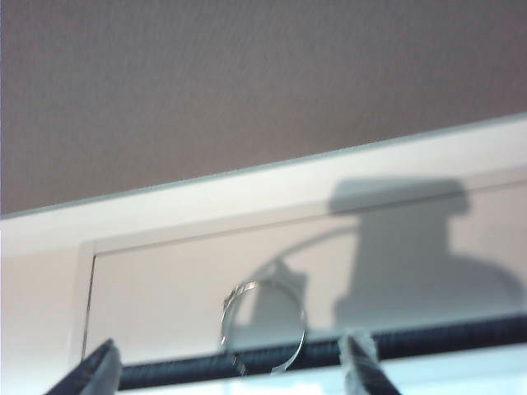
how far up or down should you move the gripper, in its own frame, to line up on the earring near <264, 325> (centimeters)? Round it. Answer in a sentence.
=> The gripper should go 12 cm down.
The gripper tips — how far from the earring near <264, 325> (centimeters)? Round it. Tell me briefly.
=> 16 cm from the fingertips.
